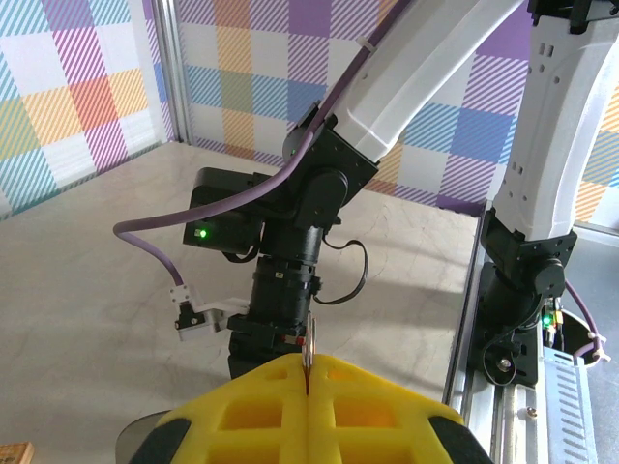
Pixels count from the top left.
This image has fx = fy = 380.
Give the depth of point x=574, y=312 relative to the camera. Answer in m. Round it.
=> Its depth is about 0.50 m.
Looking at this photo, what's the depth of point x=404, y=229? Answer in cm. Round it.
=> Depth: 64 cm.
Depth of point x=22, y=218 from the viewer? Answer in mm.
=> Point x=22, y=218 sits about 624 mm away.
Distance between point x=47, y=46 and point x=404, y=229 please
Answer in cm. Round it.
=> ~68 cm
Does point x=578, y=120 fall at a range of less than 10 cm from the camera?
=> no
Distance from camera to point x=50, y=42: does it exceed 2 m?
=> no
